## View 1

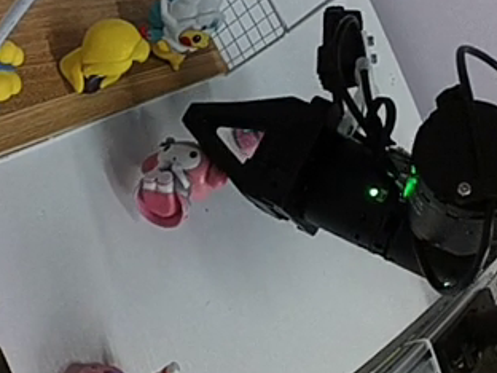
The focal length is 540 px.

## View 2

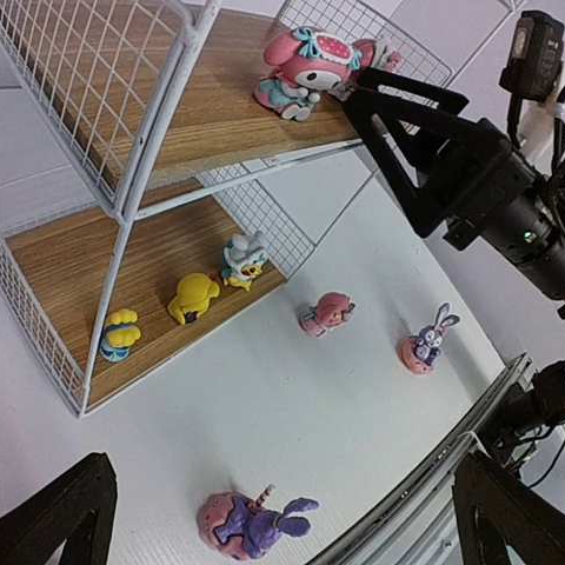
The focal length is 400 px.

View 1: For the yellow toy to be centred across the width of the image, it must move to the right.
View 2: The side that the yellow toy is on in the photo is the left.
